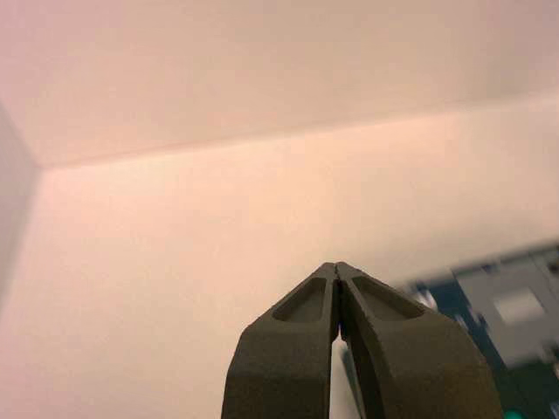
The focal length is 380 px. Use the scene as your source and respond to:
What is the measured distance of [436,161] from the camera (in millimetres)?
623

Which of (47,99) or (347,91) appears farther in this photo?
(347,91)

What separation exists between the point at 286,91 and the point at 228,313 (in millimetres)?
366

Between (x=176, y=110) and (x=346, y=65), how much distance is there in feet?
0.928

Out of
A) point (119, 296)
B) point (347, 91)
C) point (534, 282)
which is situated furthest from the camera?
point (347, 91)

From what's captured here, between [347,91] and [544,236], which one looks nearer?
[544,236]

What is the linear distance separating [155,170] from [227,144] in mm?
128

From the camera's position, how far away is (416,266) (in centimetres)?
50.2

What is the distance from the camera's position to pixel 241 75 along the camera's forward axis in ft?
1.945

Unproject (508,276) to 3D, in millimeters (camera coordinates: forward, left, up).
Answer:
(394, -252, -74)

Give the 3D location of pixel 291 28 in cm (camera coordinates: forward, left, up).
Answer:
(55.2, -1.8, 26.6)

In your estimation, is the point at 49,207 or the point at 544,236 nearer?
the point at 544,236

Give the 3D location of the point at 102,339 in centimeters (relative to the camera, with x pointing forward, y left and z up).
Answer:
(46.8, 21.0, -15.6)

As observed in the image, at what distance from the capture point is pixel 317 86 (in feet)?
2.065

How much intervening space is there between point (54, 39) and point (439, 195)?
583mm

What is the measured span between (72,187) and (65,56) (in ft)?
0.665

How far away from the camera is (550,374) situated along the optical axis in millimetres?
329

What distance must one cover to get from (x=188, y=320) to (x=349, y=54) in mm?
462

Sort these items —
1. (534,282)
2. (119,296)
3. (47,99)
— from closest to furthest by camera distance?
1. (534,282)
2. (119,296)
3. (47,99)

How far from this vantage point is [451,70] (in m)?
0.649

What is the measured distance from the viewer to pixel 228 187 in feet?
2.007

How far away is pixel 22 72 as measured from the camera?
0.539 meters

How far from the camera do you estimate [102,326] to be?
1.567 feet
